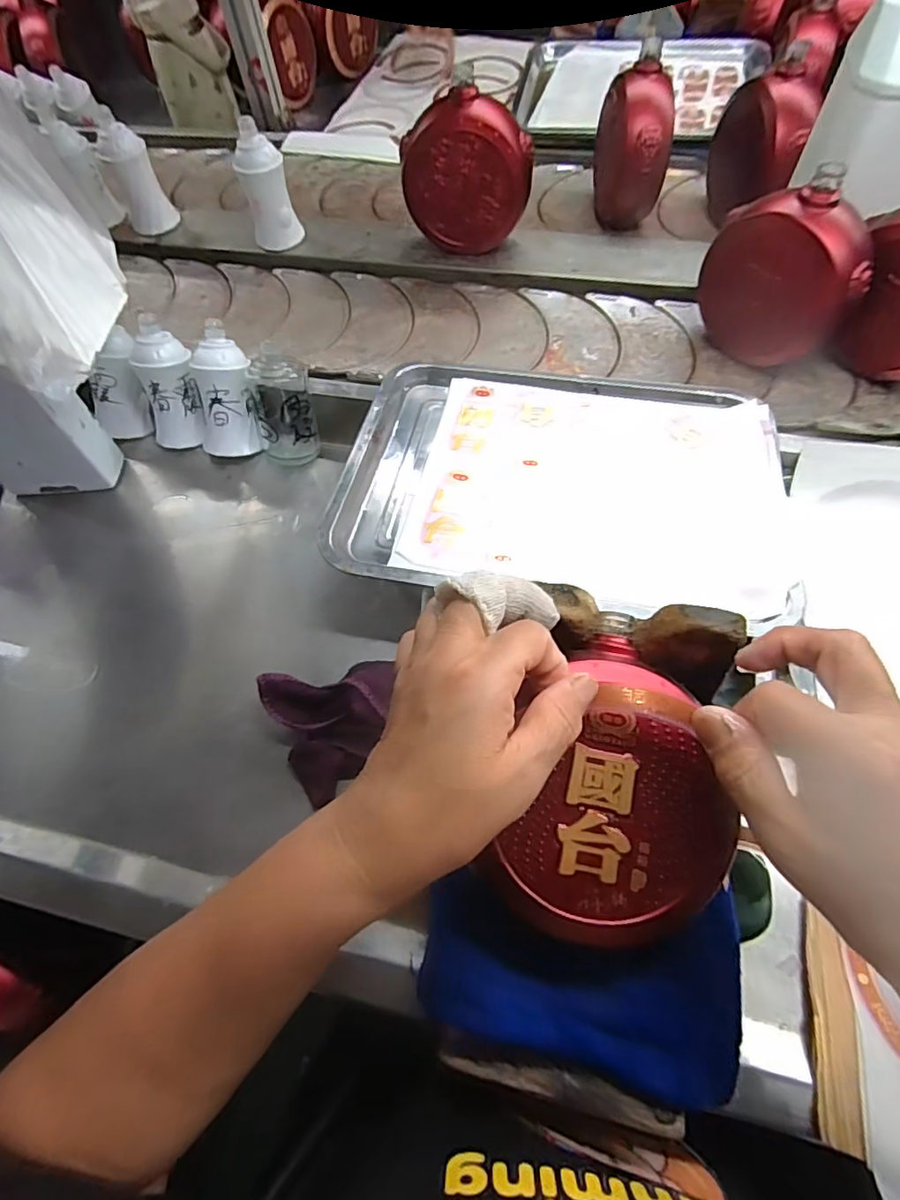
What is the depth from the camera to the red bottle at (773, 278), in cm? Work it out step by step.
Edges: (700, 316), (869, 232)
True size parallel to the image plane: about 17.3 cm
Apparent size = sqrt((869 - 700)^2 + (316 - 232)^2) = 189 px
Focal length: about 540 px
Distance = focal length * true size / apparent size = 540 * 17.3 / 189 = 49.4 cm
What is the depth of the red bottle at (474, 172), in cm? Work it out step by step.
Edges: (466, 65), (466, 256)
True size parallel to the image plane: about 21.1 cm
Apparent size = 256 - 65 = 191 px
Distance = focal length * true size / apparent size = 540 * 21.1 / 191 = 59.7 cm
